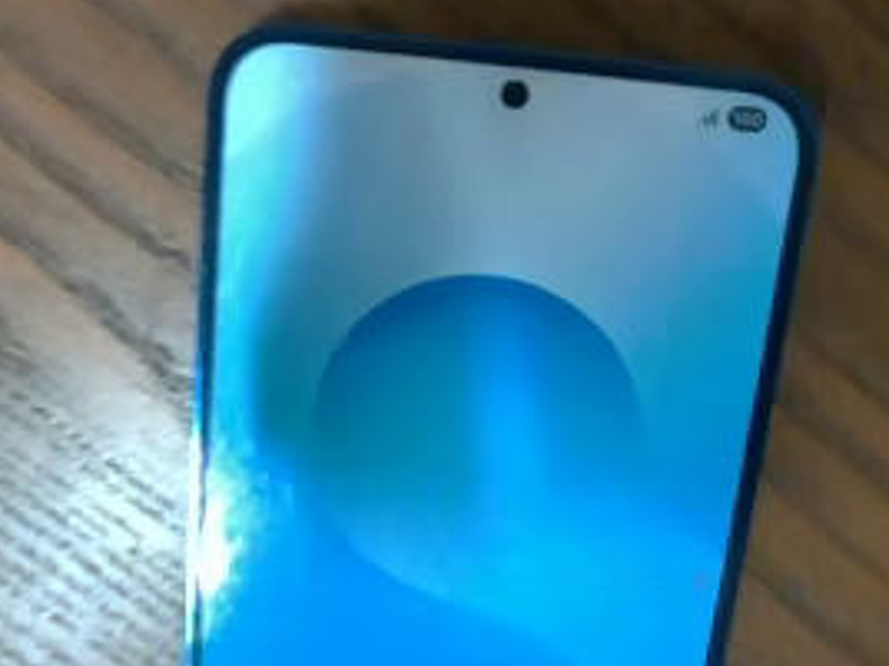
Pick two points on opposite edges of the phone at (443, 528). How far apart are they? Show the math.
Actual size ≈ 7.5 cm
Opposite edges: (194, 517), (740, 543)
Size in the image = sqrt((740 - 194)^2 + (543 - 517)^2) = 547 px
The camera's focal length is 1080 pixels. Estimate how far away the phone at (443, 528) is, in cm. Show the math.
Distance from the camera = focal length * actual size / size in the image = 1080 * 7.5 / 547 = 14.8 cm
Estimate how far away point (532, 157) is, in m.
0.13
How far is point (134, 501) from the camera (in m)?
0.16
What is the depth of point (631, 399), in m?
0.14
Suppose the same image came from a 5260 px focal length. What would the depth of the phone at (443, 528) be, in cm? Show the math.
Distance from the camera = focal length * actual size / size in the image = 5260 * 7.5 / 547 = 72.1 cm
